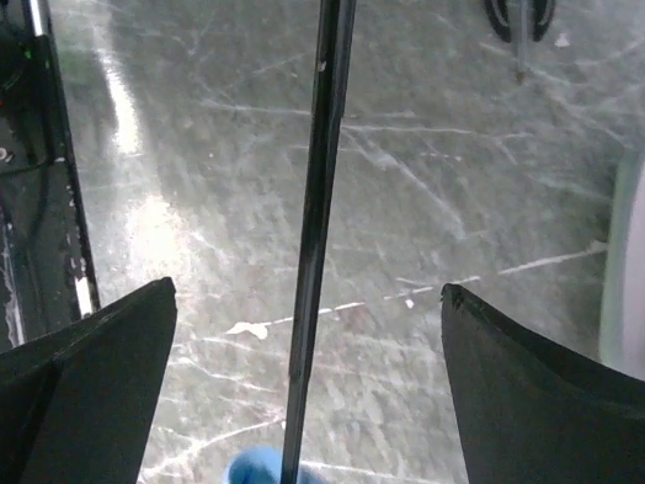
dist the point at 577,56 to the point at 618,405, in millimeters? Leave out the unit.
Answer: 461
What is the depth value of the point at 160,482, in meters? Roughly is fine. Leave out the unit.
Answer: 0.44
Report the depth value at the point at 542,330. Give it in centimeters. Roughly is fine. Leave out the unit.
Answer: 44
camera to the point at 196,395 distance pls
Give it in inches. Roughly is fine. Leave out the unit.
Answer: 18
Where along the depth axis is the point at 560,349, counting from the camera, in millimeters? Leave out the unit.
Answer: 96
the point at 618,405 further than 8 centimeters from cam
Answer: No.
